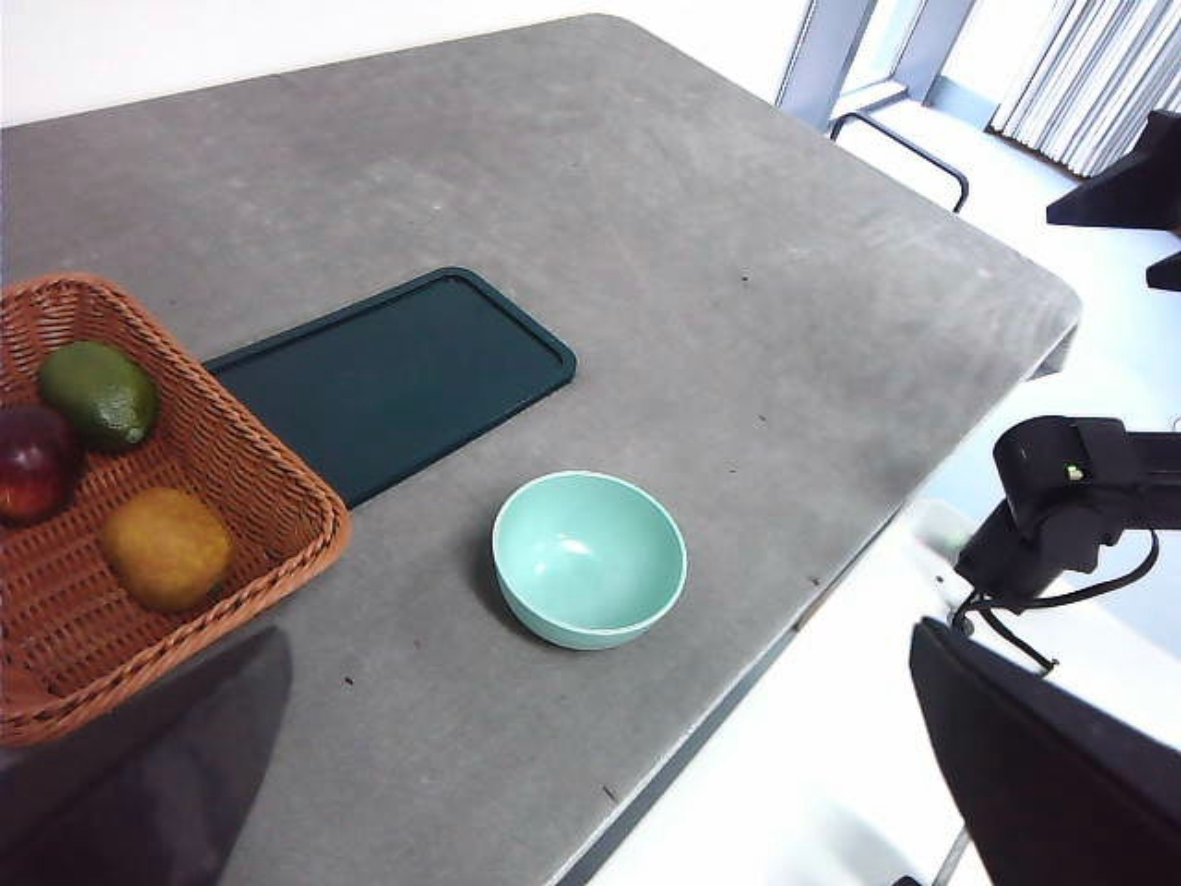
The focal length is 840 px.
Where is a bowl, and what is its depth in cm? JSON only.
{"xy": [587, 552], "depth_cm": 57.0}
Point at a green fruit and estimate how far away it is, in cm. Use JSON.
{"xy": [87, 379], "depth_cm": 50.0}
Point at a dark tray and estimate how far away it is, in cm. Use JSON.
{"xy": [375, 388], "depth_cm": 62.8}
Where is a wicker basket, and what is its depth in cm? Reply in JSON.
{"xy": [80, 645], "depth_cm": 44.8}
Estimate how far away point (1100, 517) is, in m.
0.540
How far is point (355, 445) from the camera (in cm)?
58.8
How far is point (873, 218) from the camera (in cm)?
99.0
